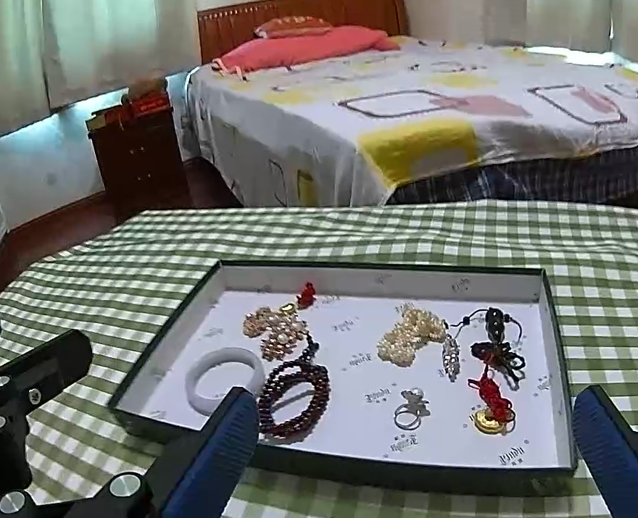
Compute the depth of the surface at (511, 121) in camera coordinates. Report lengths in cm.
Roughly 75.1cm from the viewpoint.
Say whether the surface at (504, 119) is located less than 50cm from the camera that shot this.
no
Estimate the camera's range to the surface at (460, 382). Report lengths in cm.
Looks like 31.7cm.
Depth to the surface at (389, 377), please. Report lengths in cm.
Approximately 33.5cm.
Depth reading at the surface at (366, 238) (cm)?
The surface at (366, 238) sits about 52.2cm away.
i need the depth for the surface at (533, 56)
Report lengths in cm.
The surface at (533, 56) sits about 161.2cm away.
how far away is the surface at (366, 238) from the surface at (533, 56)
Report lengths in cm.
That's roughly 161.1cm.
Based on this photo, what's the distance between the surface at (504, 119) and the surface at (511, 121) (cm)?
Around 1.7cm.
